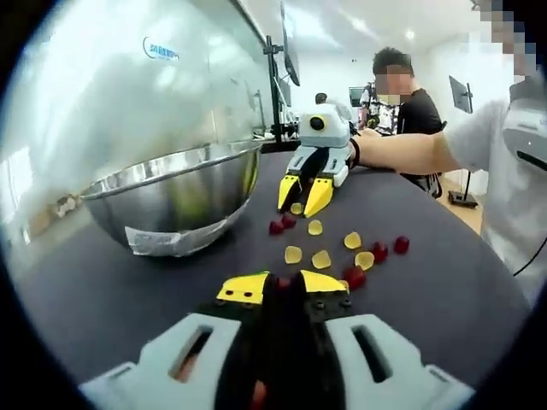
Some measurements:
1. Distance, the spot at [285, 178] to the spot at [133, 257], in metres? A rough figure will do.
Roughly 0.23 metres.
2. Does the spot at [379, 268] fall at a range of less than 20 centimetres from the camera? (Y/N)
Y.
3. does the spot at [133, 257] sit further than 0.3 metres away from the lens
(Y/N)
N.
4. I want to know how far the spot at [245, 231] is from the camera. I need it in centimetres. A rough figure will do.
Roughly 20 centimetres.
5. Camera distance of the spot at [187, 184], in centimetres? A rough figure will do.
Roughly 10 centimetres.
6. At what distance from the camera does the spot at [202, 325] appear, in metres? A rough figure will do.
Roughly 0.05 metres.
